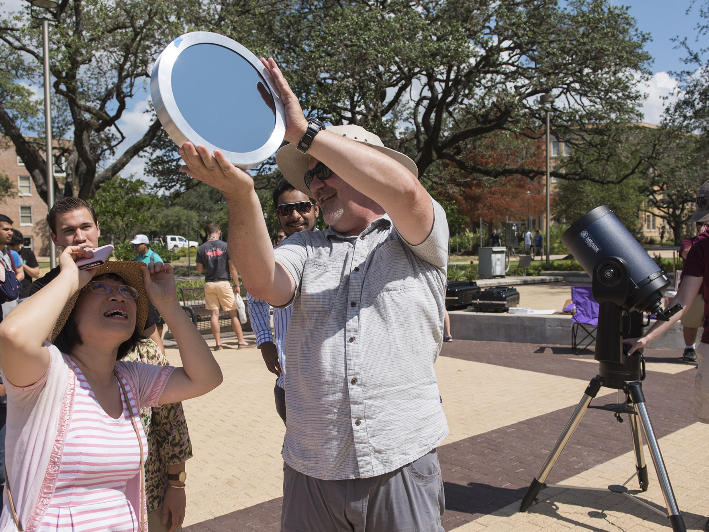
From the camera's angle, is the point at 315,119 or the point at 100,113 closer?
the point at 315,119

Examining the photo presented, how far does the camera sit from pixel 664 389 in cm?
747

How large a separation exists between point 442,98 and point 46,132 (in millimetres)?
10996

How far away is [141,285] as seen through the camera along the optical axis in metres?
2.19

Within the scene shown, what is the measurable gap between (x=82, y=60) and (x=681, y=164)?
66.1 ft

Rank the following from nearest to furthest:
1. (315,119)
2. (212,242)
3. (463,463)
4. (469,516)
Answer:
(315,119), (469,516), (463,463), (212,242)

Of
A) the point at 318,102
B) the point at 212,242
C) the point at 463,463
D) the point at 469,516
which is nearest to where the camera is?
the point at 469,516

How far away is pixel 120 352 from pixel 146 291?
1.06 ft

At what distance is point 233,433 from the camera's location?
20.0 ft

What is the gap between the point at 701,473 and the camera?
4.82 metres

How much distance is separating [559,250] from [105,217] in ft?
113

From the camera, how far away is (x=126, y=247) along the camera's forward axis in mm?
20486

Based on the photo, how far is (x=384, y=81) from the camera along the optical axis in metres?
16.9

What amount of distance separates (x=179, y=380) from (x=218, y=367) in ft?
0.52

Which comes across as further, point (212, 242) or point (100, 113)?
point (100, 113)

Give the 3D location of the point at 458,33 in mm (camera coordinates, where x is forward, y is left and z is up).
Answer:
(15898, -2701, 6061)

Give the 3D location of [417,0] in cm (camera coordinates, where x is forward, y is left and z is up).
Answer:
(1758, -182, 766)

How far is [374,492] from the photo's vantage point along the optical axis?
2.06 meters

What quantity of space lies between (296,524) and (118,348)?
94cm

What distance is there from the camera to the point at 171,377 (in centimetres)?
225

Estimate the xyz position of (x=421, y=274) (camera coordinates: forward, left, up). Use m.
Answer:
(2.23, -0.24, -0.03)

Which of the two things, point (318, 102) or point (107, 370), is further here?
point (318, 102)

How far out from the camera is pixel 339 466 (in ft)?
6.69
